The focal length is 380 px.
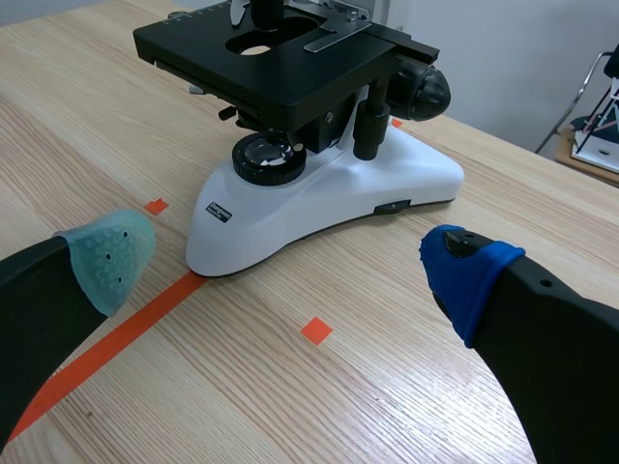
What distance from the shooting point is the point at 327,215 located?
14.02 inches

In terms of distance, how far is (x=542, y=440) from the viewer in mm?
77

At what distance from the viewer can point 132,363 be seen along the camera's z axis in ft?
0.937

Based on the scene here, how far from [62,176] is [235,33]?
29.0cm

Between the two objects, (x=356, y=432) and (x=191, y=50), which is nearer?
(x=191, y=50)

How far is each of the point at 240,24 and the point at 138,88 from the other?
0.361 meters

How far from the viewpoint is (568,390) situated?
0.228 feet

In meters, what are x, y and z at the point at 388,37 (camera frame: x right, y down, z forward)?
(0.051, -0.136, 0.264)

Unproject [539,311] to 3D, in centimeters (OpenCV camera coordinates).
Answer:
(4.6, 1.7, 7.6)

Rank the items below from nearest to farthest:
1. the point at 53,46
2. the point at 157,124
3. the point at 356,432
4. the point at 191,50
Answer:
the point at 191,50
the point at 356,432
the point at 157,124
the point at 53,46

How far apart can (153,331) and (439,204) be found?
0.319 meters

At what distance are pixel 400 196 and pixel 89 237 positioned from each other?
32.8cm

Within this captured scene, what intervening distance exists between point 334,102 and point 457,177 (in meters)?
0.224

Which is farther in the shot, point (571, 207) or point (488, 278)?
point (571, 207)

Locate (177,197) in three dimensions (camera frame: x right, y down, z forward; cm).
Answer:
(-14.9, -3.5, 40.6)

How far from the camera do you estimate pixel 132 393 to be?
0.271m

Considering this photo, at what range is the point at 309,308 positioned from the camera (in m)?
0.329

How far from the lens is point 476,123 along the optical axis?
4.532ft

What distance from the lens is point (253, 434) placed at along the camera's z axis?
0.853ft

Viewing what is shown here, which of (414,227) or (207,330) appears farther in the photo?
(414,227)

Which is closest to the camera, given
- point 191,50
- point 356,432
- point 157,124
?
point 191,50

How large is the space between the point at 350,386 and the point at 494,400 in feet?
0.365

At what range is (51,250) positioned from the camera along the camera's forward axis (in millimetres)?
84
